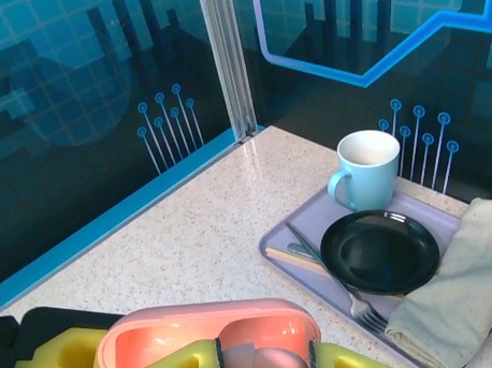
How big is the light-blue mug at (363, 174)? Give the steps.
Actual span ~ 11.7 cm
Edge pixels: (355, 210), (375, 130)
Span in the image = sqrt((375 - 355)**2 + (210 - 130)**2) = 82 px
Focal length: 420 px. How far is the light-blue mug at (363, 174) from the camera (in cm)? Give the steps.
Depth = focal length * actual span / span in the image = 420 * 11.7 / 82 = 59.9 cm
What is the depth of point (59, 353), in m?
0.12
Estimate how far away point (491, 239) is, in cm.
51.5
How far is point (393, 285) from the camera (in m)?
0.51
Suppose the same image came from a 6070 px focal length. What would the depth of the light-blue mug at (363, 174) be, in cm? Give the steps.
Depth = focal length * actual span / span in the image = 6070 * 11.7 / 82 = 866.1 cm
